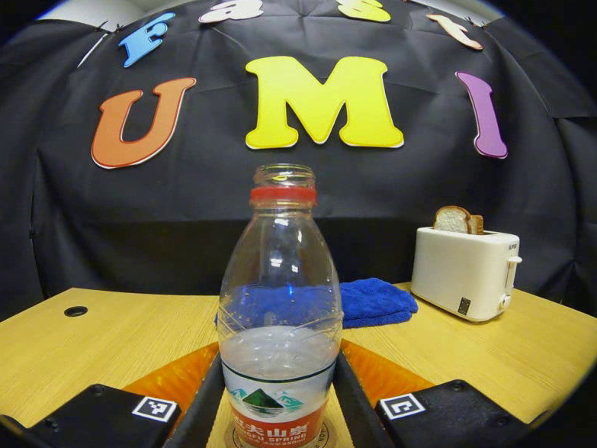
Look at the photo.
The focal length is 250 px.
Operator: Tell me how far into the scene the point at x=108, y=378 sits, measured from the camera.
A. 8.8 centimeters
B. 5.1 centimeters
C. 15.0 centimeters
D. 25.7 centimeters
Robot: C
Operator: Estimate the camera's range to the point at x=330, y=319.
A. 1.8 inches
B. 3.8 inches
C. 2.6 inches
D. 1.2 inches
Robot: B
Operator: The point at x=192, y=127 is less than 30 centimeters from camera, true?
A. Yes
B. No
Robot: B
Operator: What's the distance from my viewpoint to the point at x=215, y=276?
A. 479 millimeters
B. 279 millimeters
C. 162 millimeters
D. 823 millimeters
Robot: A
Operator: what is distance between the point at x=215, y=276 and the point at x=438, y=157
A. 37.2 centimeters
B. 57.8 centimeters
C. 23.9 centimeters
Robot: B
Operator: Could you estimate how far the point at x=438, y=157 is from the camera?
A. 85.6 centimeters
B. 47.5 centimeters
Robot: B
